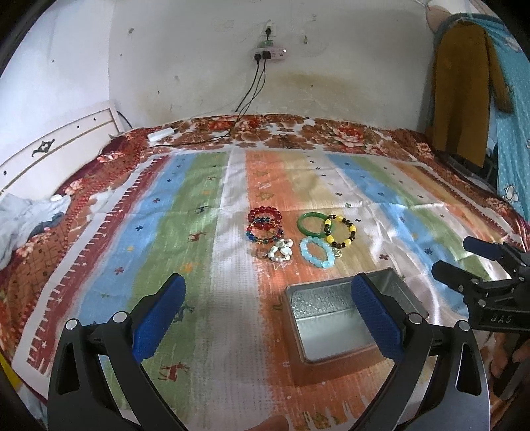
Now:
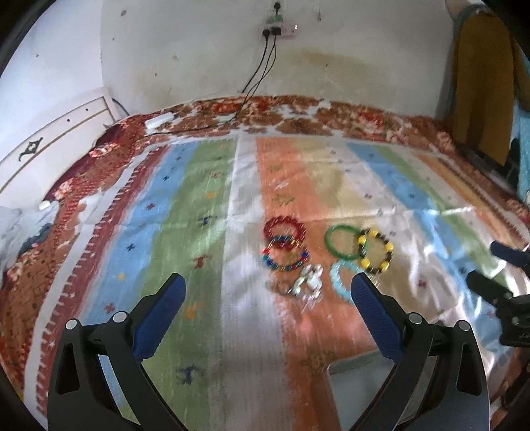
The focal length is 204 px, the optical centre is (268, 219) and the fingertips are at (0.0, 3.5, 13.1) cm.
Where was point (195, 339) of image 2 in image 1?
[189, 285]
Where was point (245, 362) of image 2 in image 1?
[228, 301]
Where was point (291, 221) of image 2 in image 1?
[271, 210]
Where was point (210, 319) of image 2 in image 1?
[202, 272]
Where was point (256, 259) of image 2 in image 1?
[241, 234]
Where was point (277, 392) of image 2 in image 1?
[253, 327]
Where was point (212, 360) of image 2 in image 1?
[201, 299]
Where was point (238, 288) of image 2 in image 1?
[225, 252]
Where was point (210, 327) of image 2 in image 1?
[202, 277]
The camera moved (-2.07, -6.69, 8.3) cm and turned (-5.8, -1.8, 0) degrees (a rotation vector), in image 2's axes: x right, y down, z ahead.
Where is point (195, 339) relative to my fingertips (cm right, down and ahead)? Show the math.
Same point in image 1: (189, 285)
Lens distortion: too large to triangulate
Depth by eye ≈ 18.9 cm
Right of the camera ≈ -8.2 cm
Down from the camera ≈ 13.5 cm
From the fingertips = (right, down, depth) - fingertips = (-8.2, 13.5, 18.9) - (0.0, 3.5, 13.1) = (-8.2, 10.0, 5.8) cm
Between the fingers? no
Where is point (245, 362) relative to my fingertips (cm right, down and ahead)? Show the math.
Same point in image 1: (228, 301)
Lens distortion: too large to triangulate
Depth by eye ≈ 17.4 cm
Right of the camera ≈ -2.4 cm
Down from the camera ≈ 15.0 cm
From the fingertips = (right, down, depth) - fingertips = (-2.4, 15.0, 17.4) - (0.0, 3.5, 13.1) = (-2.4, 11.5, 4.3) cm
Between the fingers? no
